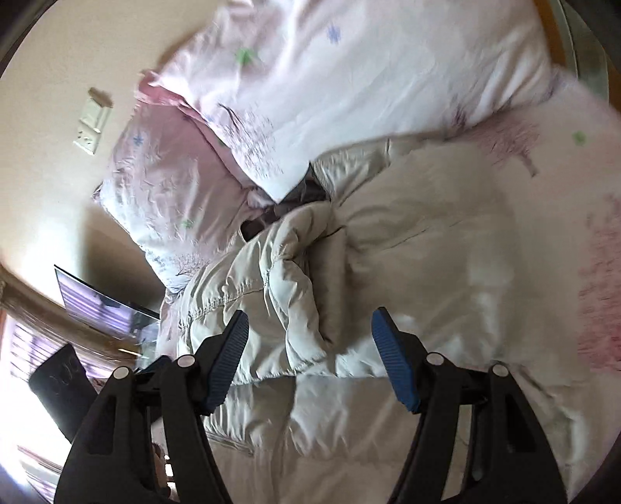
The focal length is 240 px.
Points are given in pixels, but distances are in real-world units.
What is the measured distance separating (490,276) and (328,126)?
220mm

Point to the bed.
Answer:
[582,163]

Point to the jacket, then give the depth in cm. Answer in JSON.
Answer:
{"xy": [419, 240], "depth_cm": 15.6}

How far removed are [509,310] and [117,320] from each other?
2.366 metres

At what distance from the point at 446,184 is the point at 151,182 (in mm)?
468

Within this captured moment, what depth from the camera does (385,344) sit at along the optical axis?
0.093 m

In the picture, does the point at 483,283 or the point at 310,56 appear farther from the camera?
the point at 310,56

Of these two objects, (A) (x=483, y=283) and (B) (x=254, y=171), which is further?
(B) (x=254, y=171)

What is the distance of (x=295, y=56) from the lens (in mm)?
187

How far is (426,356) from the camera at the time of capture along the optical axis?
0.075 meters

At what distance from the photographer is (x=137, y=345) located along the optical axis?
162.6 cm

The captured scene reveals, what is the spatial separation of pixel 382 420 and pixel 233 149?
0.382m

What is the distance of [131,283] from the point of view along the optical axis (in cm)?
79.9

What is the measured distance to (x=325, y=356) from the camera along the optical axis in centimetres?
14.4

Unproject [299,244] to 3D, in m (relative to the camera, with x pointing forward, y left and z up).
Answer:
(0.175, 0.007, 0.006)

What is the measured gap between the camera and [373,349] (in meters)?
0.150

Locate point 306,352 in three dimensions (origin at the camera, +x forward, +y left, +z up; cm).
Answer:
(14.6, 0.2, -6.5)

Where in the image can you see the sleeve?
(271, 294)

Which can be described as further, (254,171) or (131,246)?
(131,246)

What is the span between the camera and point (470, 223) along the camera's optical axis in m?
0.138
